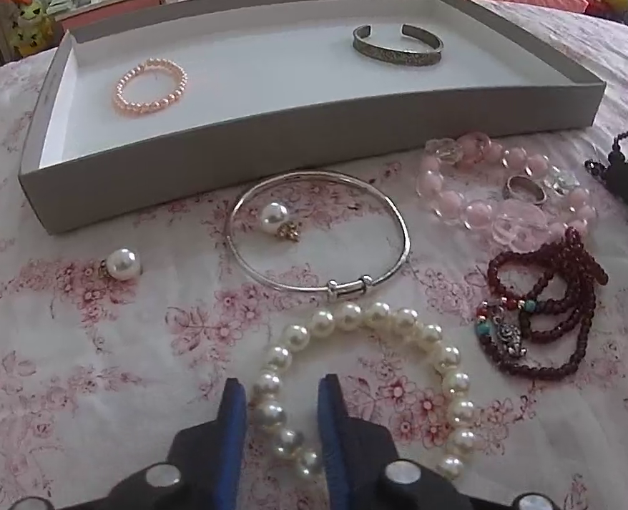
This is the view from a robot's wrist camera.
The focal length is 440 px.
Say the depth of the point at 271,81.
Approx. 0.254 meters
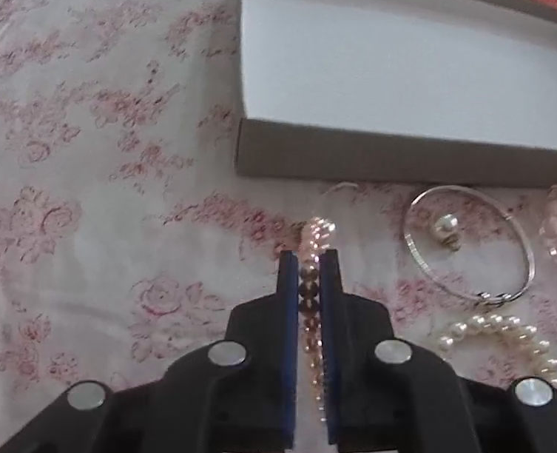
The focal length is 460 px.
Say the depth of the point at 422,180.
Approx. 0.217 meters
